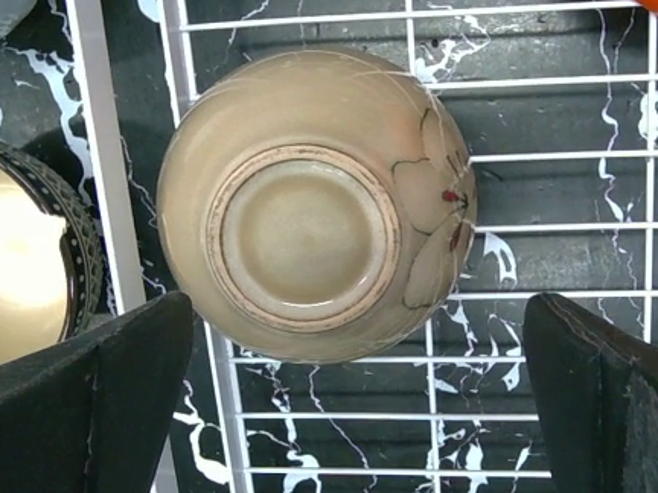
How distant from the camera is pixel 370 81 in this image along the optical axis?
17.3cm

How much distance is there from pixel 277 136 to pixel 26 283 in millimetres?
186

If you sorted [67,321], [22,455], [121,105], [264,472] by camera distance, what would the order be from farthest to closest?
[264,472], [121,105], [67,321], [22,455]

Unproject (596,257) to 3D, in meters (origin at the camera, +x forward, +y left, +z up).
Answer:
(0.258, -0.120, -0.005)

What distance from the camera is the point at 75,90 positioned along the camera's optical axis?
28.4 centimetres

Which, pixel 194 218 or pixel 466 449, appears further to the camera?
pixel 466 449

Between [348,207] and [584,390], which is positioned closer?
[584,390]

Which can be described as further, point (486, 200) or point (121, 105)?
point (121, 105)

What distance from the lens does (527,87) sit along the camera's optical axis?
0.25 meters

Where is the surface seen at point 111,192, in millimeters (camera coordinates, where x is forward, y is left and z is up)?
(177, 62, 16)

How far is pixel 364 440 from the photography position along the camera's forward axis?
0.987 feet

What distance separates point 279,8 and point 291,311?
0.15 meters

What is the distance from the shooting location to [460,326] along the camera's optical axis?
27.7 cm

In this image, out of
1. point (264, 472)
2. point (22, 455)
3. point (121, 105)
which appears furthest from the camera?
point (264, 472)

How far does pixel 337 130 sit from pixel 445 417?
182mm

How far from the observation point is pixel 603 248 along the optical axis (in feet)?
0.84

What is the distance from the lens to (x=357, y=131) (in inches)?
6.39

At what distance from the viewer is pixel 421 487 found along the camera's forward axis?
302mm

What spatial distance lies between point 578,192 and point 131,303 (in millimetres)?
185

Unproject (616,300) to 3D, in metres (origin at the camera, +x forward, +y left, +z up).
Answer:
(0.261, -0.131, -0.025)

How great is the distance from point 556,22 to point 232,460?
256 millimetres

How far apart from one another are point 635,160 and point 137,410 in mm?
222

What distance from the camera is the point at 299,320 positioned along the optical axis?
17.1cm
